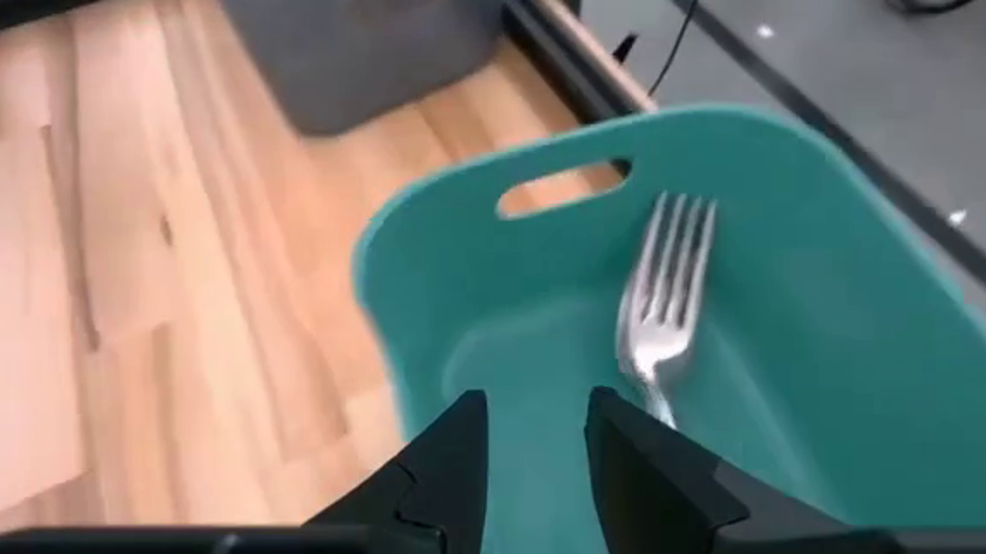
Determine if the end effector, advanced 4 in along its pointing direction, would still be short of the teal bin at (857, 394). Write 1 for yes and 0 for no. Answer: 0
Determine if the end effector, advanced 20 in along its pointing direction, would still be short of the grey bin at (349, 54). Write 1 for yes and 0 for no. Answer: 0
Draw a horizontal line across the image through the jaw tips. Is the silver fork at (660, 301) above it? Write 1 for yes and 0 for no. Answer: 1.
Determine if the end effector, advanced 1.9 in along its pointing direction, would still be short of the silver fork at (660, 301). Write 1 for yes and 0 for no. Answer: 1
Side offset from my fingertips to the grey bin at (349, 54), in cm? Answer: Approximately 8.7 cm left.
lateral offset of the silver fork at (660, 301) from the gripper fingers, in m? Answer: 0.048 m right.
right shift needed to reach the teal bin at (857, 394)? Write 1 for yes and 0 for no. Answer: 1
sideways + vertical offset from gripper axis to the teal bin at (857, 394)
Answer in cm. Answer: It's 10.4 cm right and 2.9 cm down.
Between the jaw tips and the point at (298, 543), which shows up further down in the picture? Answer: The point at (298, 543) is further down in the picture.
